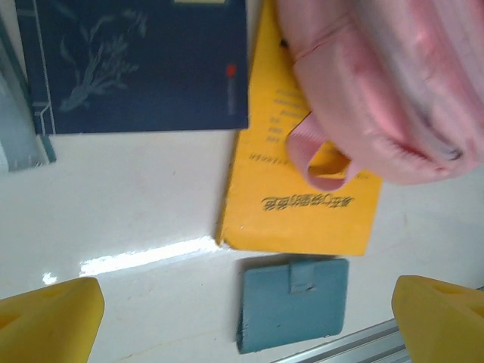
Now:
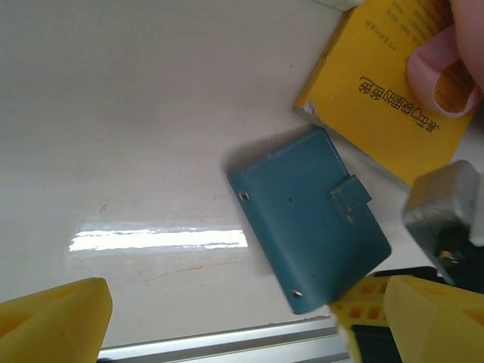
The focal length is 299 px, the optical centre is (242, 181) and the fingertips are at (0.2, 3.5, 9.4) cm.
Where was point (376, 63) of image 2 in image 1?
[272, 181]
